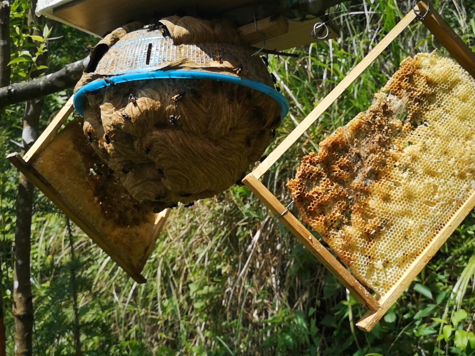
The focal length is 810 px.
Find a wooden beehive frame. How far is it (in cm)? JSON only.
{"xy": [62, 204], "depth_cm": 170.3}
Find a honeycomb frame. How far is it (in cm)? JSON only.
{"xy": [81, 217], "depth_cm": 173.2}
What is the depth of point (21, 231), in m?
2.123
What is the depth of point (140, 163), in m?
1.479
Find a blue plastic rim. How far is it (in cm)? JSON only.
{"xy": [178, 74], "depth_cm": 138.3}
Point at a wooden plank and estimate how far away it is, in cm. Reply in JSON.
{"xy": [332, 96], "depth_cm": 135.2}
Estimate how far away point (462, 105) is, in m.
1.424
